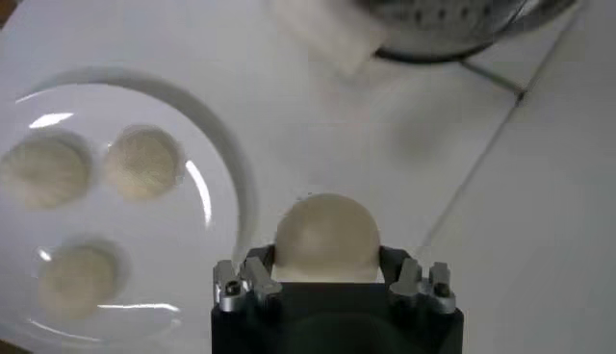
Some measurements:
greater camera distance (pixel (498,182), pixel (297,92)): pixel (498,182)
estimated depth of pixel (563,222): 53.0 cm
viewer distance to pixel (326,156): 44.3 cm
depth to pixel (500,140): 48.5 cm
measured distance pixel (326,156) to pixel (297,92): 9.5 cm
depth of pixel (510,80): 48.0 cm
